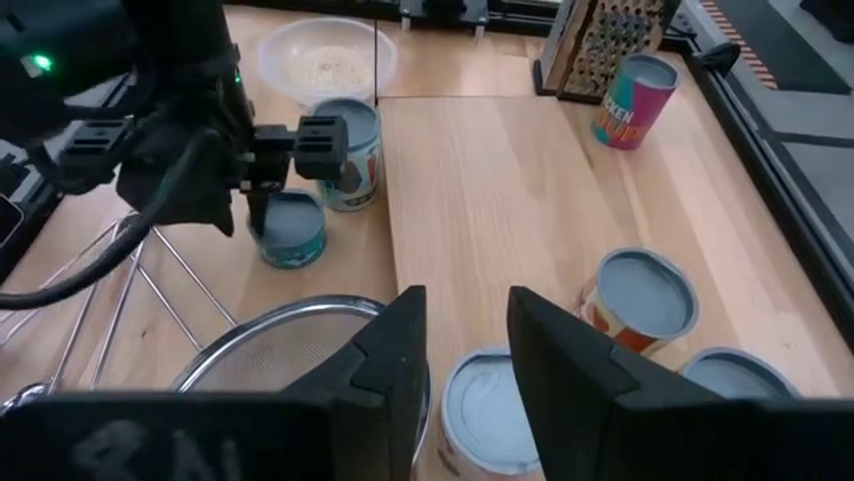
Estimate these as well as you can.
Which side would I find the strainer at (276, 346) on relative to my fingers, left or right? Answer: Left, I think.
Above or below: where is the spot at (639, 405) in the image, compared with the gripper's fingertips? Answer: In the image, the spot at (639, 405) is below the gripper's fingertips.
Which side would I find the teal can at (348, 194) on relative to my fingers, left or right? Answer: Left, I think.
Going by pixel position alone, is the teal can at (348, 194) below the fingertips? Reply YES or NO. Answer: NO.
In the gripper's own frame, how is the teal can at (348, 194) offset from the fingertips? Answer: Shift 0.081 m left, 0.044 m down and 0.289 m forward.
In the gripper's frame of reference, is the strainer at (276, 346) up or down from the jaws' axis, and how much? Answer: Estimate: 0.125 m down.
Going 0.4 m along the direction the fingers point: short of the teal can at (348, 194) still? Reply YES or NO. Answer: NO
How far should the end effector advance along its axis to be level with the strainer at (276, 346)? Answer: Close to 0.170 m.
